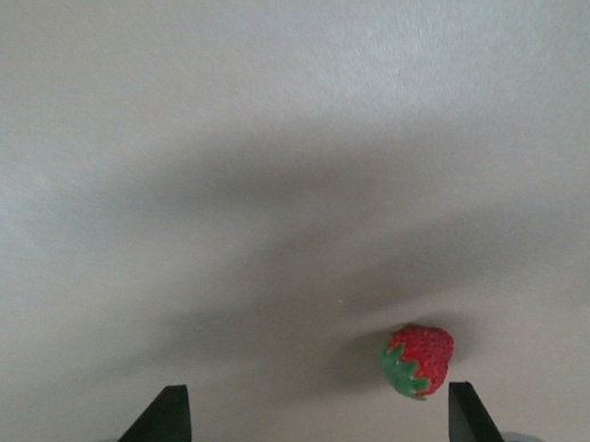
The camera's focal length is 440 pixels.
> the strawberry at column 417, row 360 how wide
3.1 centimeters
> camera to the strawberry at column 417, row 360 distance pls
19.6 centimeters
